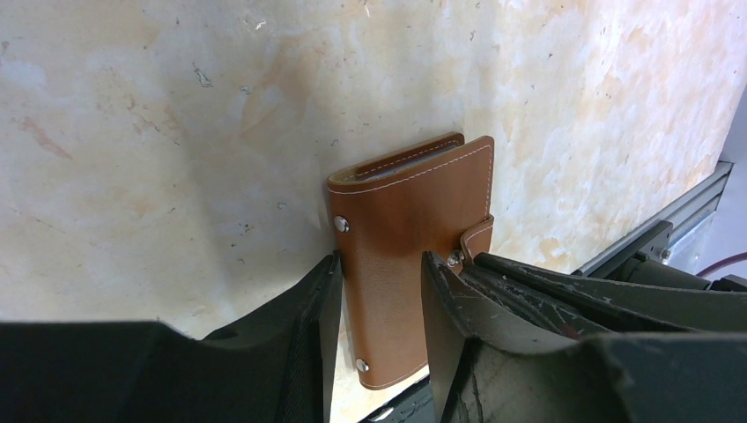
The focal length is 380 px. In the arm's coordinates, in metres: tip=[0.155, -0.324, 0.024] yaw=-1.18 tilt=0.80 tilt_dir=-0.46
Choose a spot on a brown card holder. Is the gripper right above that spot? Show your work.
Brown card holder: pixel (410, 197)
Spot straight below the gripper: (379, 261)
Offset right in the image ≈ 0.012 m
Offset up in the image ≈ 0.024 m
Image right, in the arm's axes = (cos(yaw), sin(yaw)) = (cos(-1.18), sin(-1.18)) = (0.381, -0.925)
Image up, in the arm's axes = (-sin(yaw), cos(yaw)) = (0.925, 0.381)
Move = offset right × image right + offset up × image up = 0.012 × (0.381, -0.925) + 0.024 × (0.925, 0.381) = (0.027, -0.002) m
Target = tip + move = (0.155, -0.324) + (0.027, -0.002) = (0.182, -0.326) m
Distance to move = √(0.027² + (-0.002)²) = 0.027 m
Lined up (within 0.02 m)? 0.027 ≥ 0.02, so no
